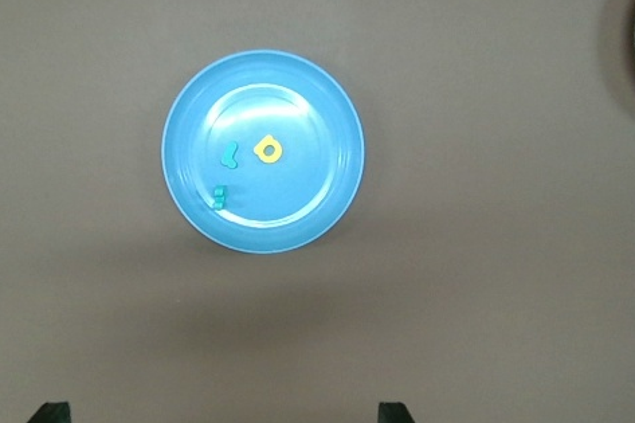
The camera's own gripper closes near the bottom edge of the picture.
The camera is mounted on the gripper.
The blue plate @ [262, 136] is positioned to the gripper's right.
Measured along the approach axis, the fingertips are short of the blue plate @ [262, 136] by 37 centimetres.
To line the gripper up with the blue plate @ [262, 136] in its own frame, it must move 11 centimetres up.
